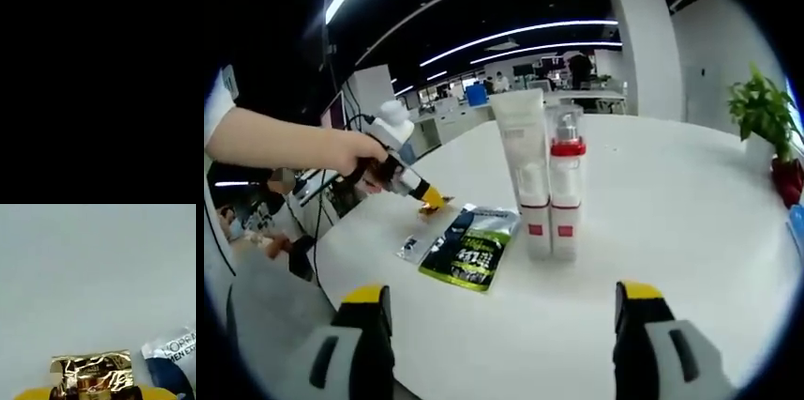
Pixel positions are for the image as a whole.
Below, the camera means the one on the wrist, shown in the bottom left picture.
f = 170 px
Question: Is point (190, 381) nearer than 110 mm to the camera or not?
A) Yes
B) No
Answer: B)

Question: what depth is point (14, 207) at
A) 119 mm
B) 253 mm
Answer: B)

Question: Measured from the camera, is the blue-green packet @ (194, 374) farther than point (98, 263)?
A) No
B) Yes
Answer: A)

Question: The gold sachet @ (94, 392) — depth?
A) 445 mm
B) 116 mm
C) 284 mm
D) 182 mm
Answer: B)

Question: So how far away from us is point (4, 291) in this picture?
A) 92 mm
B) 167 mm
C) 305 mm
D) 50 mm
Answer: B)

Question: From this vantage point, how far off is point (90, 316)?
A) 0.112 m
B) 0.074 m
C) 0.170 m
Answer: C)

